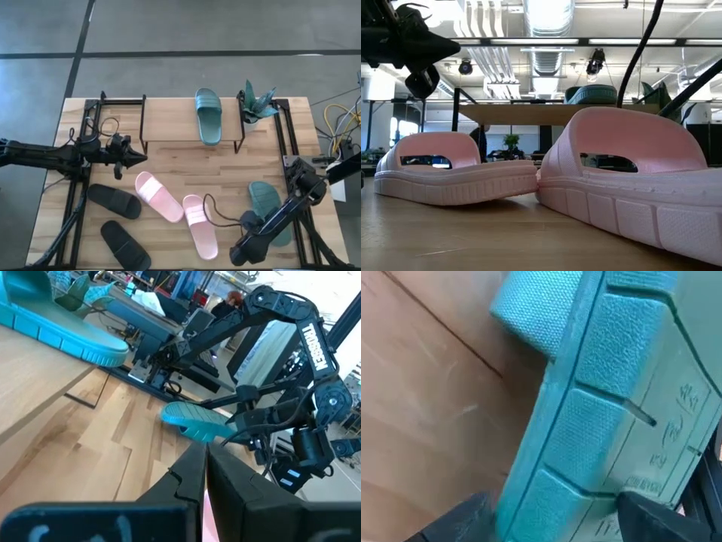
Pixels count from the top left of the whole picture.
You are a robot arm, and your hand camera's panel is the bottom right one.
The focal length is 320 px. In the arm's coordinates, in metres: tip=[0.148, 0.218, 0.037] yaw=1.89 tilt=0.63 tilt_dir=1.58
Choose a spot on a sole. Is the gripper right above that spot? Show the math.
Sole: pixel (614, 470)
Going straight down, the gripper lands at: (565, 505)
Offset right in the picture ≈ 0.008 m
Offset up in the picture ≈ 0.017 m
Picture right, in the arm's axes = (cos(yaw), sin(yaw)) = (cos(1.89), sin(1.89)) = (-0.314, 0.949)
Picture up, in the arm's axes = (-sin(yaw), cos(yaw)) = (-0.949, -0.314)
Move = offset right · picture right + offset up · picture up = 0.008 · (-0.314, 0.949) + 0.017 · (-0.949, -0.314) = (-0.019, 0.002) m
New position = tip + move = (0.148, 0.218) + (-0.019, 0.002) = (0.129, 0.220) m
Length of the move = √((-0.019)² + 0.002²) = 0.019 m
Lined up (within 0.02 m)? 0.019 < 0.02, so yes
